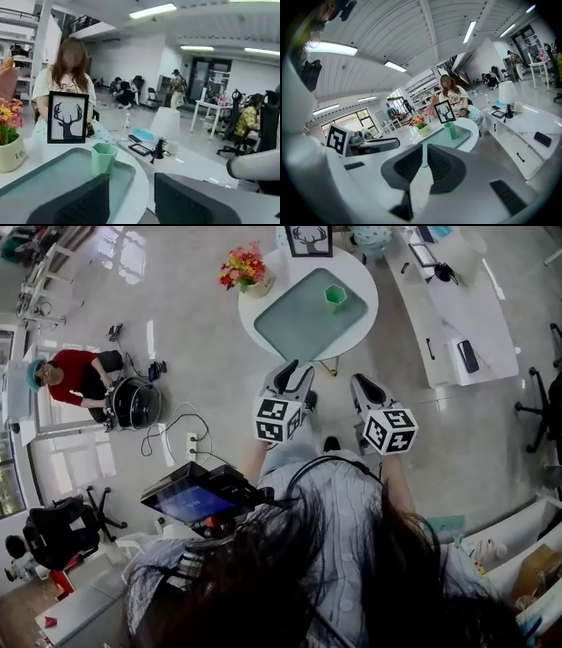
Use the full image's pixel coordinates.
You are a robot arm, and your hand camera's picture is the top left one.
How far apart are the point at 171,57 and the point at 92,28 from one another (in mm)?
3323

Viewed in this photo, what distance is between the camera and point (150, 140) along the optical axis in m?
1.288

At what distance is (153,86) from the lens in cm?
500.6

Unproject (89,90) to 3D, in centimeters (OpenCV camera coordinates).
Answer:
(-39.6, -16.9, 109.2)

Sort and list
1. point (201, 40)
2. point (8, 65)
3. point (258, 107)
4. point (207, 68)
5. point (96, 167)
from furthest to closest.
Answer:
1. point (207, 68)
2. point (201, 40)
3. point (258, 107)
4. point (8, 65)
5. point (96, 167)

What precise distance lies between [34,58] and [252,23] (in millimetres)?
5290

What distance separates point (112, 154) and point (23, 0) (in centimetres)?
508.7

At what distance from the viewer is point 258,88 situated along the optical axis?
450.4cm

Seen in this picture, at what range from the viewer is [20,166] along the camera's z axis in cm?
32.6

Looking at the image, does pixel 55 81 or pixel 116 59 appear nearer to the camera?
pixel 55 81

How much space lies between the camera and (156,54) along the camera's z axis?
16.066 ft

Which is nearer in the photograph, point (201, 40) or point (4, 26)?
point (4, 26)

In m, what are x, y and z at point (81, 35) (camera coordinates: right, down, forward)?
(-2.422, -3.215, 5.366)

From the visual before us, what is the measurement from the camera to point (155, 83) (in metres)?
4.973

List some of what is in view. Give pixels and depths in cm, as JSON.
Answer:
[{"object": "white flower pot", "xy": [4, 155], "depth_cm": 27.8}]

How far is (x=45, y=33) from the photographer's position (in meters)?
2.758

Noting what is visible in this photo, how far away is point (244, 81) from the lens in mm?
4781

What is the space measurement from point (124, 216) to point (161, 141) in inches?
31.32
